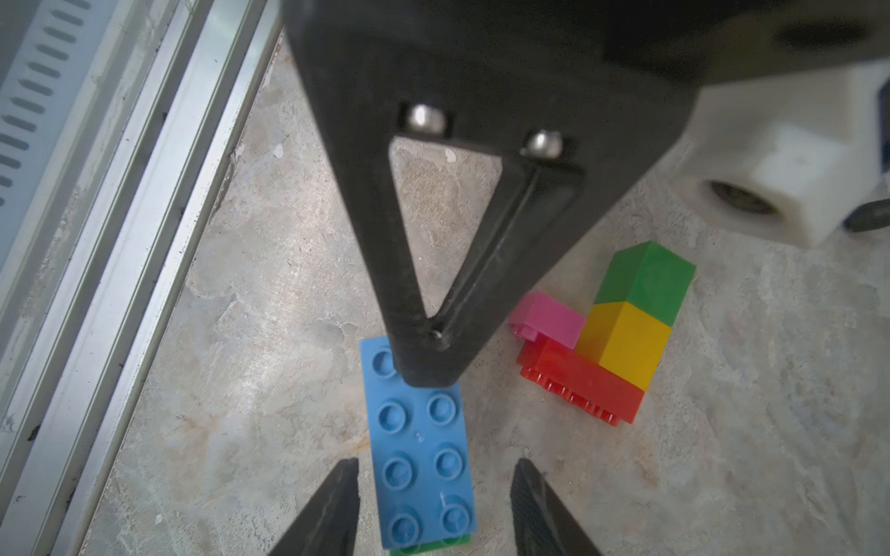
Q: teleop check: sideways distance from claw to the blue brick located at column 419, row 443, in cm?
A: 0.5 centimeters left
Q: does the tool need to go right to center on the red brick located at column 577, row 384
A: yes
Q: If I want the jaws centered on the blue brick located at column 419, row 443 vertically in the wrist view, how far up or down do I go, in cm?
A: 0.6 centimeters up
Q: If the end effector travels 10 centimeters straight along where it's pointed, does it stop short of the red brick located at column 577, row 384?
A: no
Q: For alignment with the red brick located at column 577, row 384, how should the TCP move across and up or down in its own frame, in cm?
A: 8.1 centimeters right; 3.6 centimeters down
